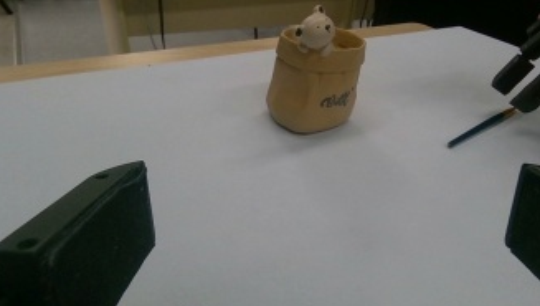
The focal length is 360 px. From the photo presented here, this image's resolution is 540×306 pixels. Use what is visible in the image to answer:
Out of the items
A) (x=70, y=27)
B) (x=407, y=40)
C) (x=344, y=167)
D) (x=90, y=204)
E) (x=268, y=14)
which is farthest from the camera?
(x=70, y=27)

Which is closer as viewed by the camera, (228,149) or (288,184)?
(288,184)

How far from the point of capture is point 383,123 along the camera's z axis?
1.171 ft

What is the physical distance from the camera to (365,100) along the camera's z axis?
15.70 inches

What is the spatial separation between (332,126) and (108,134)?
19.6cm

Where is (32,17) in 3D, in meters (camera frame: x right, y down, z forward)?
(-1.709, -0.974, 2.728)

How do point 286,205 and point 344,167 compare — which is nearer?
point 286,205

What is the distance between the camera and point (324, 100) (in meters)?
0.308

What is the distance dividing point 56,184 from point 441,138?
0.327m

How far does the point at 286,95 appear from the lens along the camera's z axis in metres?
0.317

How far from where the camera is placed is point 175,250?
0.213 meters

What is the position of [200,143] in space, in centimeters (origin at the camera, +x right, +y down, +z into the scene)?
(-5.8, -0.8, 30.7)

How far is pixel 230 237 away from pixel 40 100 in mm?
249

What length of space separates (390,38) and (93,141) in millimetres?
476

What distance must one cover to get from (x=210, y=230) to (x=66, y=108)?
0.206m

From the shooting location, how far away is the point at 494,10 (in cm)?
111.0

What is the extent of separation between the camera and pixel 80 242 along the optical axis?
65 mm

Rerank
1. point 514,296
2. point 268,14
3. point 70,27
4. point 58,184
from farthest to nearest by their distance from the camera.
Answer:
point 70,27
point 268,14
point 58,184
point 514,296

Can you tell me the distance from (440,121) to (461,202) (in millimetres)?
132

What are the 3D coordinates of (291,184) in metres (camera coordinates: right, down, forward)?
(0.017, 0.024, 0.271)

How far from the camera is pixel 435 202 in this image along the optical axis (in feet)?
0.860

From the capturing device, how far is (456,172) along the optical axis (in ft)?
0.969

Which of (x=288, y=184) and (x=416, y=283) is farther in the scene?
(x=288, y=184)
